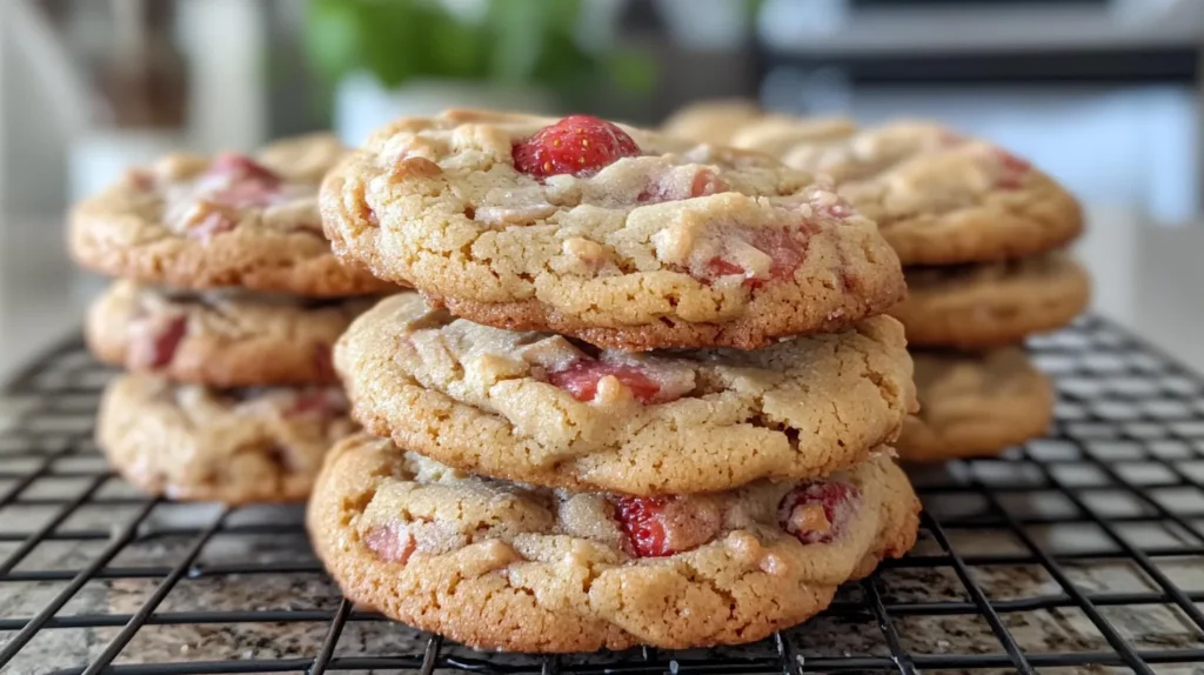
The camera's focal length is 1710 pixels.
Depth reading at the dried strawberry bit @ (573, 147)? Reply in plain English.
It's roughly 0.244 metres from the lens.
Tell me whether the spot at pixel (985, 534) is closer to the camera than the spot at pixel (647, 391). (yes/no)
No
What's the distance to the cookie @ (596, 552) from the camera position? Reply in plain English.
That's 0.231 metres.
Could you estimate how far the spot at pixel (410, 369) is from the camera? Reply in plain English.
It's roughly 0.240 metres from the lens.
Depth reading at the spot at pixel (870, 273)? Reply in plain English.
Approximately 0.237 metres.
